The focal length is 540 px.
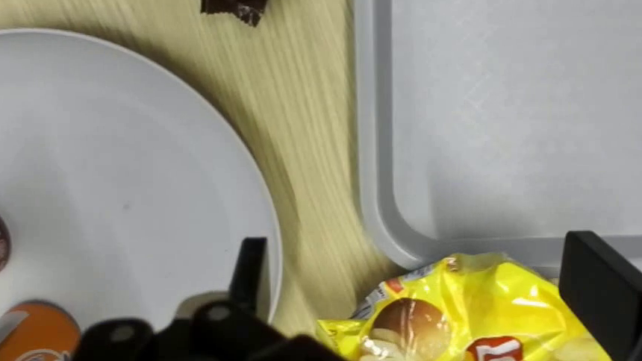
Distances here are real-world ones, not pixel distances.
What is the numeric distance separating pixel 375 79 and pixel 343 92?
2.6 centimetres

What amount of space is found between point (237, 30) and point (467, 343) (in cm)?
22.0

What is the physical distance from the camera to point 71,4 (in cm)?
30.4

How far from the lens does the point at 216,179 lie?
0.328m

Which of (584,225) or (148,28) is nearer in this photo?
(148,28)

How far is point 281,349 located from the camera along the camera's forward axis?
94mm

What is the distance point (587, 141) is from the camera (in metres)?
0.317

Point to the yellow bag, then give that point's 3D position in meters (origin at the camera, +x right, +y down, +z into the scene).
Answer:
(457, 306), at (0.077, 0.072, 0.309)

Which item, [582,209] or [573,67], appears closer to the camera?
[573,67]

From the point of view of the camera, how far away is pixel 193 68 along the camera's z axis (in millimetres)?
313

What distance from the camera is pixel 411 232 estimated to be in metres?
0.335

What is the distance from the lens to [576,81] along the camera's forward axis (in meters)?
0.306

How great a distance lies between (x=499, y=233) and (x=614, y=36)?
126 millimetres

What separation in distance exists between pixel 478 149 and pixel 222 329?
24.5cm

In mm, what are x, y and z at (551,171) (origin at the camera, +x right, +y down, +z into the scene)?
(135, -5, 323)

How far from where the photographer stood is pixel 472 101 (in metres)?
0.311

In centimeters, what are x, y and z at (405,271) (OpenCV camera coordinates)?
(5.4, 5.9, 35.0)
